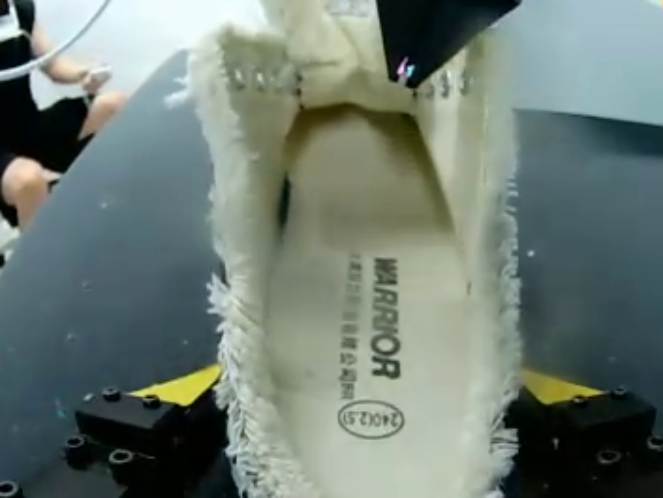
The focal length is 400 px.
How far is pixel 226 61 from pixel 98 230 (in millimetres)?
145

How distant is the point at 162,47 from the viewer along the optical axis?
1.332 metres

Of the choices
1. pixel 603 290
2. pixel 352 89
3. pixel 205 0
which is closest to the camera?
pixel 603 290

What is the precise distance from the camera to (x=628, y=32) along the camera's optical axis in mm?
263

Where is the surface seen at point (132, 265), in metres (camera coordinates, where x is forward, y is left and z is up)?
(0.178, 0.097, -0.009)

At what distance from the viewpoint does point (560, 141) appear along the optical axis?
0.905 feet

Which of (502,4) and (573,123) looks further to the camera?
(573,123)

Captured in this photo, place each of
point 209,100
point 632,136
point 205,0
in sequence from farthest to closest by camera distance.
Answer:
point 205,0, point 632,136, point 209,100

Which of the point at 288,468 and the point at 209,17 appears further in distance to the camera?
the point at 209,17

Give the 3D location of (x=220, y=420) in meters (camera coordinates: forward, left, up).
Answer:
(0.086, 0.027, -0.040)

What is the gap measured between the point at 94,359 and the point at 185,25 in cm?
153.0

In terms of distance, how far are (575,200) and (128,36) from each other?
1655mm

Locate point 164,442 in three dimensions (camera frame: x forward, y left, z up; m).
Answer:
(0.070, 0.035, -0.040)

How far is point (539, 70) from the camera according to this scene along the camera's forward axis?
11.72 inches

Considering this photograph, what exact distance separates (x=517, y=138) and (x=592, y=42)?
14.4 centimetres

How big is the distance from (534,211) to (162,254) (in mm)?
200

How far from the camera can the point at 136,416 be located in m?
0.071

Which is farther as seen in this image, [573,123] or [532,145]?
[573,123]

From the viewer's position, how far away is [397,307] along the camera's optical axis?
13.1 centimetres

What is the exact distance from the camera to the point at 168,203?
0.711 ft

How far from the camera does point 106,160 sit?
266 millimetres

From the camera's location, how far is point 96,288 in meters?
0.166

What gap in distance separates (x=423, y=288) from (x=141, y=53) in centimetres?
164.5
